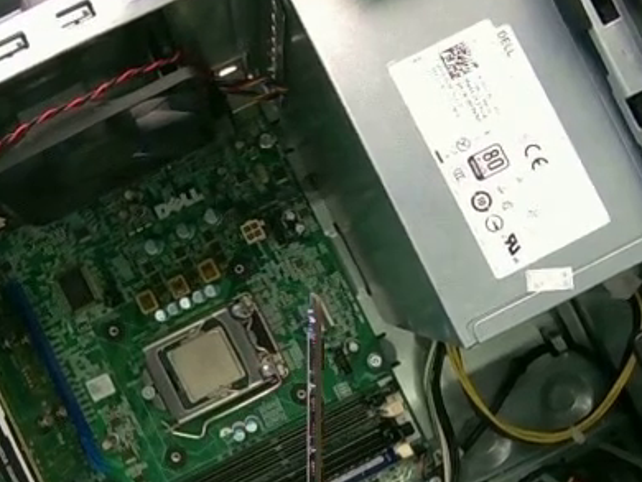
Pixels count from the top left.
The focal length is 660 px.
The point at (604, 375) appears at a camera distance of 14.5 in.
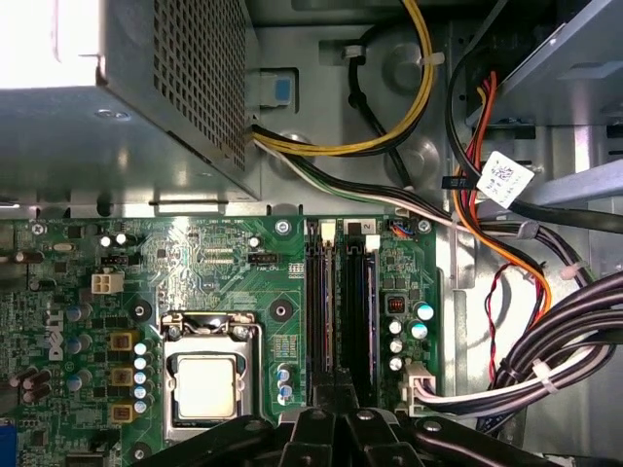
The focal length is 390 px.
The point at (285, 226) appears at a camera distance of 7.9 in.
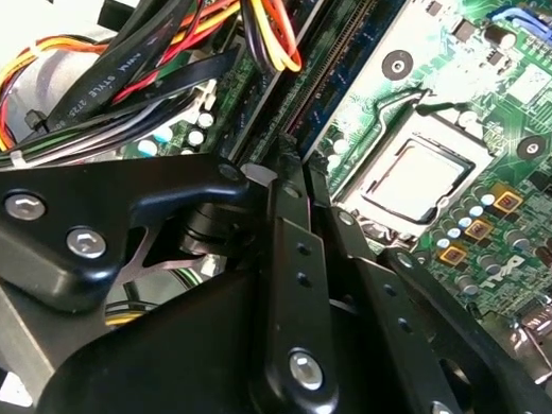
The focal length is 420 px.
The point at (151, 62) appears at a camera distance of 4.0 in.
